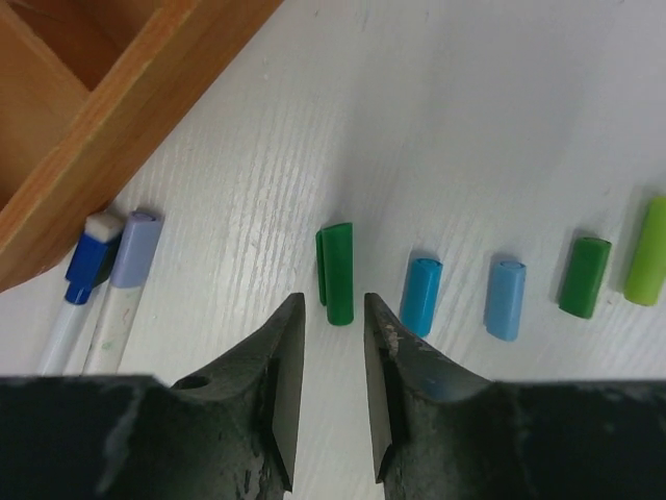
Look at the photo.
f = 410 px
Any idea how far the light blue cap near (x=505, y=299) is from the lime cap near (x=647, y=265)? A rough figure will do.
5 cm

How far off is the lime cap near (x=647, y=265) from whoever took this picture? A rough figure will do.
15 cm

Looking at this photo, what's the depth of the dark green cap near (x=335, y=274)? A rough figure will do.
16 cm

